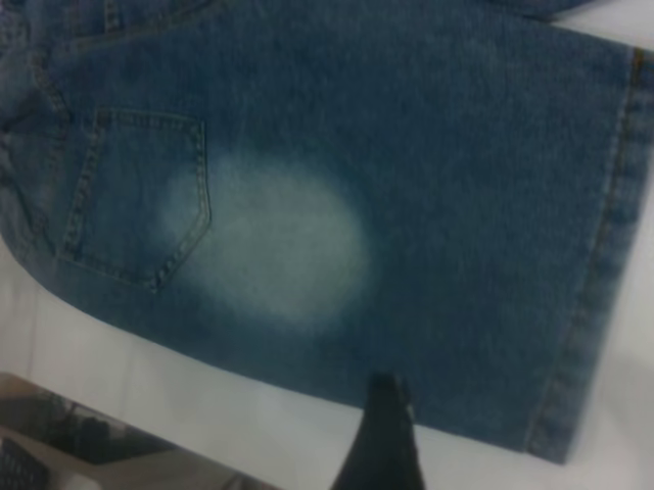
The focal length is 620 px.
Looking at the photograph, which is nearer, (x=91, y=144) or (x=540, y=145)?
(x=540, y=145)

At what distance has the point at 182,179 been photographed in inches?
16.27

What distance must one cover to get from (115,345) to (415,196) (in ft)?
0.805

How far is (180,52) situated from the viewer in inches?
16.68

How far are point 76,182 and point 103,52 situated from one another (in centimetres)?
9.7

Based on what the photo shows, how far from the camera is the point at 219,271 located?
1.291 feet

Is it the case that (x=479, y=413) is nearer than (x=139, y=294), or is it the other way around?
(x=479, y=413)

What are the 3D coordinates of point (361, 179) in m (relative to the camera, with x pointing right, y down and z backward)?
(0.022, -0.040, -0.344)

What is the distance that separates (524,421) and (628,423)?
0.140ft

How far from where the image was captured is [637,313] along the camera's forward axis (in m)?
0.266

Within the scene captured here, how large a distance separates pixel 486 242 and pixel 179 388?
0.221 meters

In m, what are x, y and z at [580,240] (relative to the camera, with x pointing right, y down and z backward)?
(0.116, -0.005, -0.280)

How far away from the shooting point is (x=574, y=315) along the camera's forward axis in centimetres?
27.8

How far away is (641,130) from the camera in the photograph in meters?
0.272

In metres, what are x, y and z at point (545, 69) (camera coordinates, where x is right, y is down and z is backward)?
(0.105, -0.085, -0.294)

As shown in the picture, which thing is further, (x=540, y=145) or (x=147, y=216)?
(x=147, y=216)

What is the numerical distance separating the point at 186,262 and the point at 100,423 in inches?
5.37

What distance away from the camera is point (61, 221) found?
47.2cm

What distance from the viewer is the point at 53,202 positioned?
0.476 metres

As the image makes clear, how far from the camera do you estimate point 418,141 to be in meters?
0.327

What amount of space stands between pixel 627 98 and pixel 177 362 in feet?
0.982
